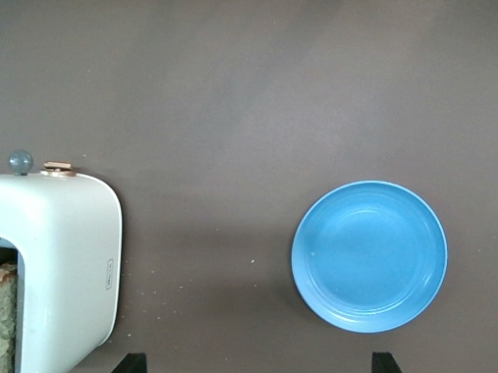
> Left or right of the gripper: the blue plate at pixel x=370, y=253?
Hmm, right.
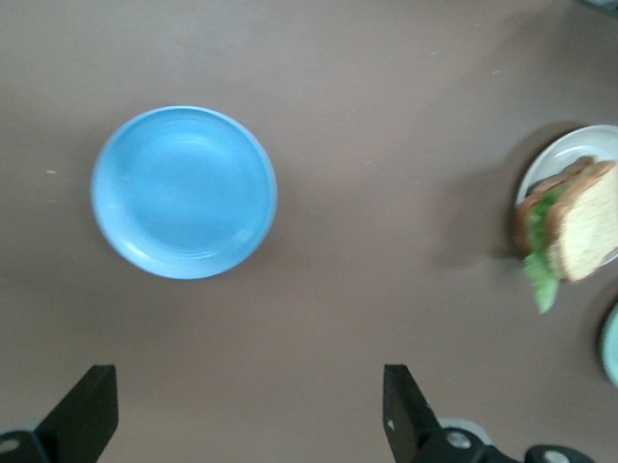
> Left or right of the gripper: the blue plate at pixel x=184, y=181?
Hmm, left.
